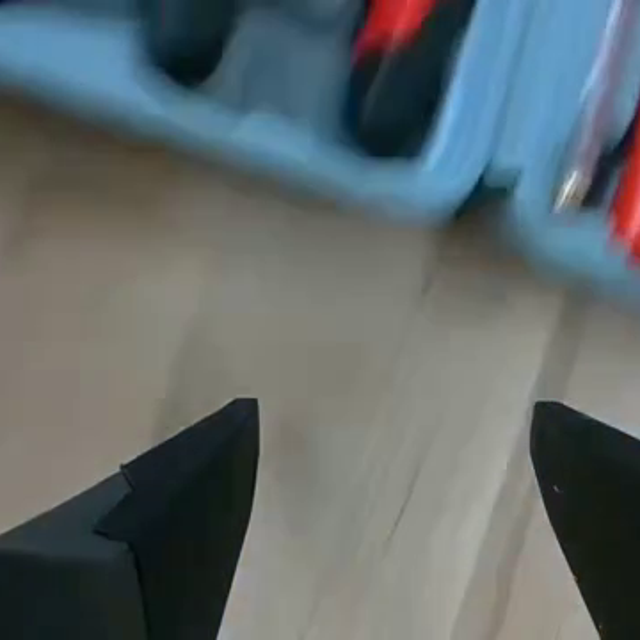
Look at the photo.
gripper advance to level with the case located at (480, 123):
16mm.
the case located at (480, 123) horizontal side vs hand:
Right.
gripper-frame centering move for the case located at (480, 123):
16mm right / 54mm up.
